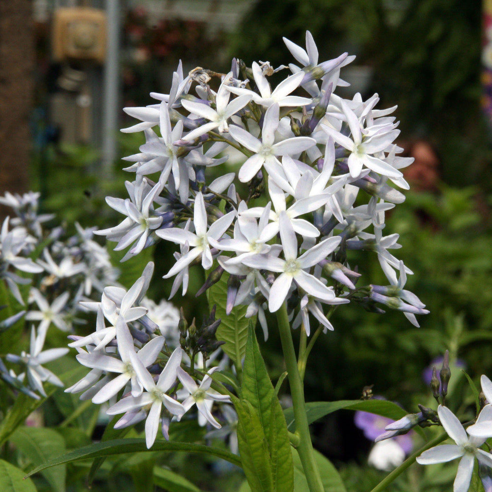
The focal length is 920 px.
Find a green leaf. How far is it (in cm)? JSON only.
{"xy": [133, 448], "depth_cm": 23.2}
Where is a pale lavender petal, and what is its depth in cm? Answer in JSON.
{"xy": [288, 237], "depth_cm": 21.7}
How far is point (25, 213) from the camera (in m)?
0.38
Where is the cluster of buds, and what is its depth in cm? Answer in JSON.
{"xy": [199, 335], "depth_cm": 24.2}
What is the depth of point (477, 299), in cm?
70.1
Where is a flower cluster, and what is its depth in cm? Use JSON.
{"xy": [244, 223], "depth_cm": 21.9}
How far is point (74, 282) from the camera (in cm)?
37.4
